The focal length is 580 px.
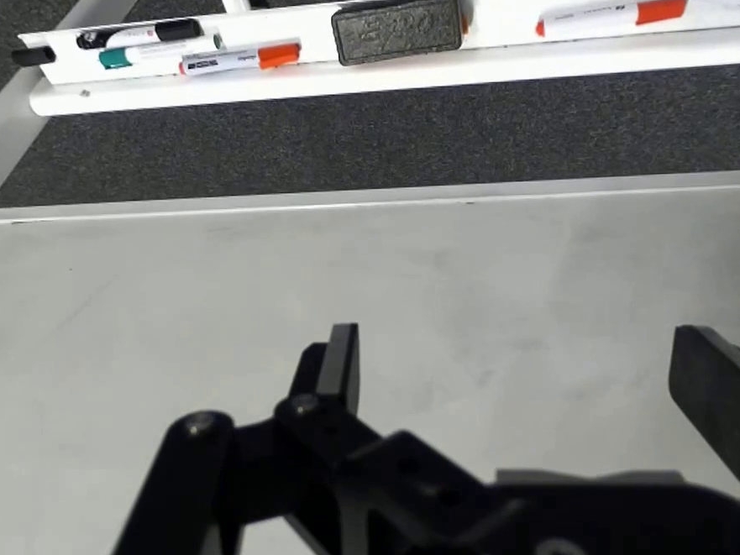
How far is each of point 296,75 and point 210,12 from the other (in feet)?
3.12

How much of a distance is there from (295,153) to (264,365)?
4.709 feet

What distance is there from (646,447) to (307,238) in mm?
286

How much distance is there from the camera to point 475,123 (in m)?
1.61

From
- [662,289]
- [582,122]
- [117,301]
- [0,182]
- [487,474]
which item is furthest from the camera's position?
[582,122]

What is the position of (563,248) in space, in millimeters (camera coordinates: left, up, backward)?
(-143, 21, -418)

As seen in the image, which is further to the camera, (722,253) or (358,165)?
(358,165)

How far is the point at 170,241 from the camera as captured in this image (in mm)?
495

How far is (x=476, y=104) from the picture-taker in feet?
5.11

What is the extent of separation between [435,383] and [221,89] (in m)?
0.45

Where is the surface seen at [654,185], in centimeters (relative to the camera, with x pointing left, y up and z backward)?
(-22.4, 7.2, -44.0)

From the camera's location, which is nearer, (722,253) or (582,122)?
(722,253)

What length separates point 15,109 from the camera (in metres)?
0.67

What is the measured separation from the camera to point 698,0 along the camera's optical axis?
21.06 inches

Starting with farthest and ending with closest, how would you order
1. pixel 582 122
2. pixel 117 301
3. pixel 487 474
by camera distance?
pixel 582 122, pixel 117 301, pixel 487 474

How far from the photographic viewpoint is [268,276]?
1.481 ft

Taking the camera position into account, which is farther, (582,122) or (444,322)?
(582,122)

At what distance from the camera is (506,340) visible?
0.38m

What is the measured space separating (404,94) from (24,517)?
1390mm

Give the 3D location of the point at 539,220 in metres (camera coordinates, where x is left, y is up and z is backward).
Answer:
(-0.132, 0.045, -0.440)

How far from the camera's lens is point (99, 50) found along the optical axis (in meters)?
0.65

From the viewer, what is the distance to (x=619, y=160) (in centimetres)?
165.5

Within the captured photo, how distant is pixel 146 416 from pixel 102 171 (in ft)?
5.67
